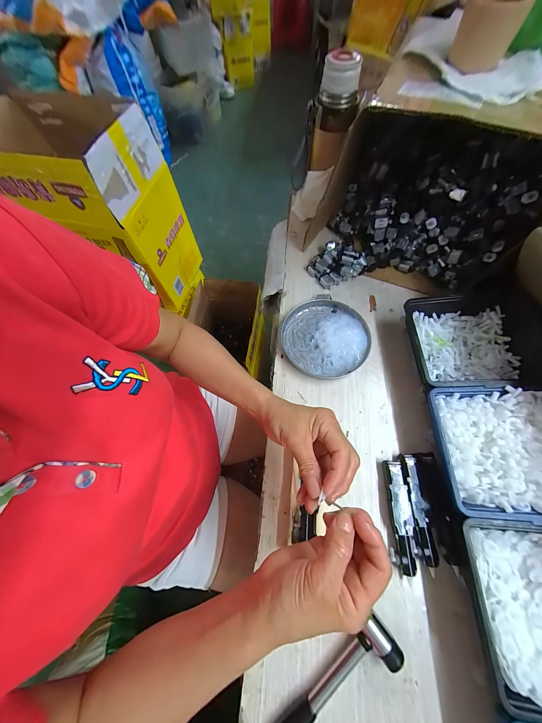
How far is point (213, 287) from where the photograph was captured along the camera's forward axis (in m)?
0.851

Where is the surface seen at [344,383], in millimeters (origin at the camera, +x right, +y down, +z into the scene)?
(116, 35, 366)

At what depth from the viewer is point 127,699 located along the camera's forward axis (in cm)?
18.1

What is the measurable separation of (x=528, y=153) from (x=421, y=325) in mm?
284

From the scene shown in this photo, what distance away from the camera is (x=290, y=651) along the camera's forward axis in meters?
0.259

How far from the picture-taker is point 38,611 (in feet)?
0.489

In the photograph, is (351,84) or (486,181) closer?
(351,84)

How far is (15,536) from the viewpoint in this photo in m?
0.147

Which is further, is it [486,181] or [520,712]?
[486,181]

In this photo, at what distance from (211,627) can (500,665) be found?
268 mm

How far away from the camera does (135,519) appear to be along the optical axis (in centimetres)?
22.0

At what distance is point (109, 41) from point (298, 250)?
2114 mm

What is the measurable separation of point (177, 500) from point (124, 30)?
2427 mm

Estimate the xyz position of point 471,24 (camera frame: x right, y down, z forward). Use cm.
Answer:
(22.1, -37.2, 25.5)

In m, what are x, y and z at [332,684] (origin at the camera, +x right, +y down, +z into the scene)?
(0.063, 0.329, 0.235)

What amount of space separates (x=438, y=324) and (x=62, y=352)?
0.467m

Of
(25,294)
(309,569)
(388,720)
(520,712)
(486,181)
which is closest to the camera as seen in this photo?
(25,294)

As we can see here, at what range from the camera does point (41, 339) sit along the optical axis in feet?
0.509

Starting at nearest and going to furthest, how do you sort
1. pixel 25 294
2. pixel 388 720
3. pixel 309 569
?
pixel 25 294
pixel 309 569
pixel 388 720

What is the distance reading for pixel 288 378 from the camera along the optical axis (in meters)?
0.378

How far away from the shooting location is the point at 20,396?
0.146 meters

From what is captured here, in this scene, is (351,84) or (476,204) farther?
(476,204)

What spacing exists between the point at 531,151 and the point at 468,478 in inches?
18.51
